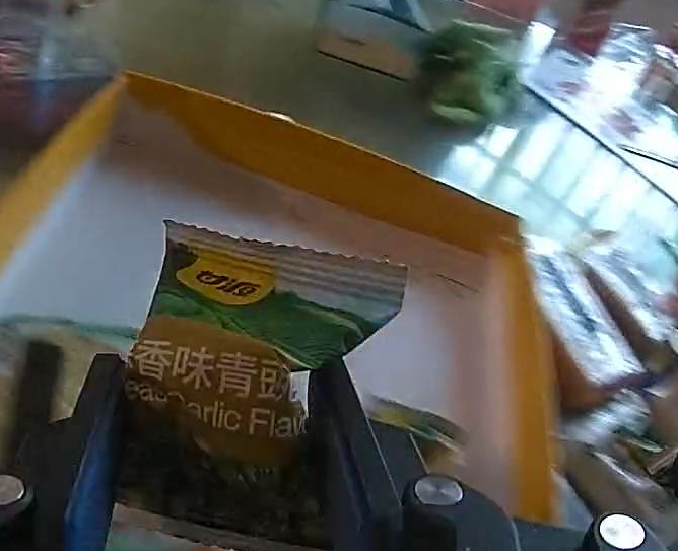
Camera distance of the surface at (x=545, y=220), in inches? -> around 17 inches
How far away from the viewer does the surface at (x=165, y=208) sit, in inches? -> around 11 inches
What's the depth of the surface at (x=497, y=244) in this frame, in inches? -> around 13 inches
